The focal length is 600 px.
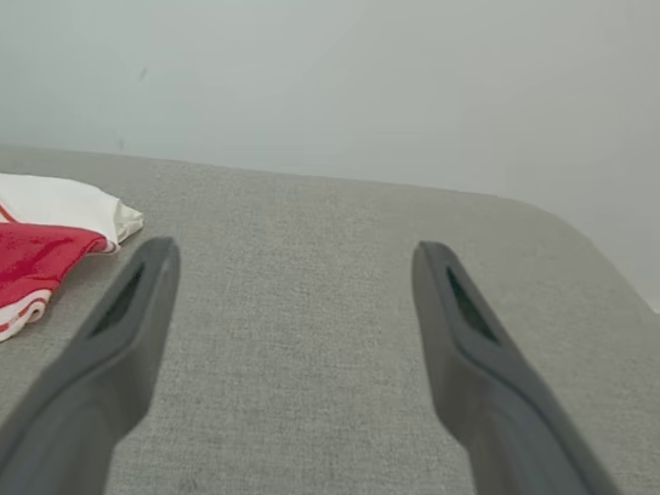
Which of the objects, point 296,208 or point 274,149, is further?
point 274,149

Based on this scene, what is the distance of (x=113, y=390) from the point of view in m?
0.08

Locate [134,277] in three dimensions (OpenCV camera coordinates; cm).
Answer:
(-3.2, 0.5, 9.6)

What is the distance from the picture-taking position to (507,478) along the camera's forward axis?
7.3 centimetres

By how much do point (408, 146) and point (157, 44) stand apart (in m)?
0.33

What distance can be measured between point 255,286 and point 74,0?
1.588ft

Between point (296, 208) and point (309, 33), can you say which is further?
point (309, 33)

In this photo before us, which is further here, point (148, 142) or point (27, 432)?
point (148, 142)

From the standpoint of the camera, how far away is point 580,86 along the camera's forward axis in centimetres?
71.5

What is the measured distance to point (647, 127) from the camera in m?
0.75

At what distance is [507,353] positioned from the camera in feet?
0.28

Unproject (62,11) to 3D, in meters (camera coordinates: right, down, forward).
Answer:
(-0.306, -0.268, 0.637)

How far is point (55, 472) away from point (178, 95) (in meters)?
0.68

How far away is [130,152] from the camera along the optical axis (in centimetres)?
73.8

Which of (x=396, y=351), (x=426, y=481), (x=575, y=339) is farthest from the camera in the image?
(x=575, y=339)

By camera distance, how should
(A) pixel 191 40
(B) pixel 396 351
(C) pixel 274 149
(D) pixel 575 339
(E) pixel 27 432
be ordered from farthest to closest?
1. (C) pixel 274 149
2. (A) pixel 191 40
3. (D) pixel 575 339
4. (B) pixel 396 351
5. (E) pixel 27 432

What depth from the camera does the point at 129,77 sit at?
685 millimetres

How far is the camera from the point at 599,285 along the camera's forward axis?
433 millimetres

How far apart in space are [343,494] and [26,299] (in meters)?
0.17

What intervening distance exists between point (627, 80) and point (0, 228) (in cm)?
70.1

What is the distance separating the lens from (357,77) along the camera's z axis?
698 millimetres

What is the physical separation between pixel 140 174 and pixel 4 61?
37.1 cm

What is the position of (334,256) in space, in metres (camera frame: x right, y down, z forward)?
(0.002, 0.005, 0.380)
